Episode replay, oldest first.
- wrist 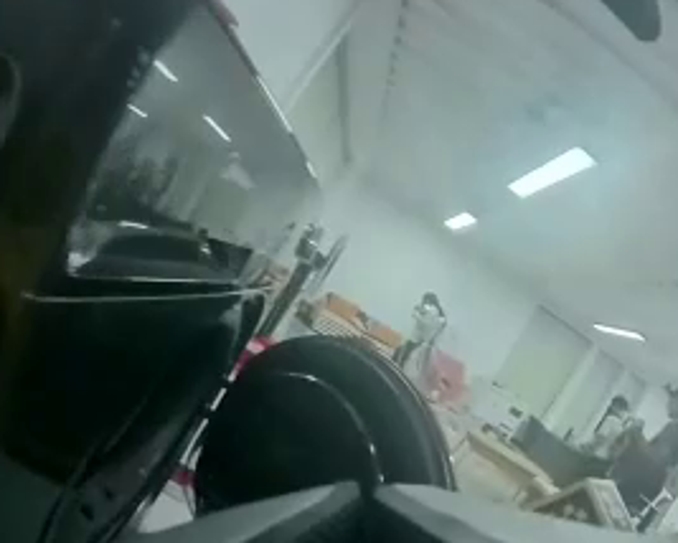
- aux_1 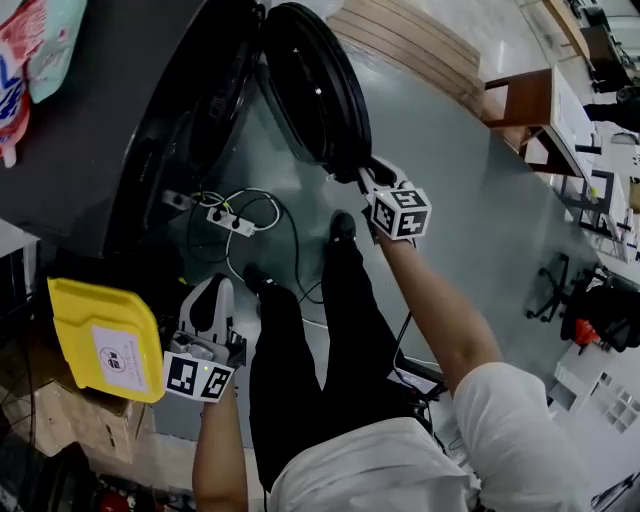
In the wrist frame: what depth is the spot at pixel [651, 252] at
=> 3.26 m.
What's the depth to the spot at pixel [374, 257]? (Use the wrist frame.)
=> 6.47 m.
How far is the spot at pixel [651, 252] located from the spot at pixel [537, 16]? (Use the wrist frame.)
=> 2.82 m.
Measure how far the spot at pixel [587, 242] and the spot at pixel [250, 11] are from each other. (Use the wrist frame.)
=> 4.33 m.
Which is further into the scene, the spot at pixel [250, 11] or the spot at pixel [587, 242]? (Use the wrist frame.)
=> The spot at pixel [587, 242].
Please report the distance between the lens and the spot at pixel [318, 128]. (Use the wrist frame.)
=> 3.87 m.
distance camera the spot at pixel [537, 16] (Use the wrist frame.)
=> 1.90 m.
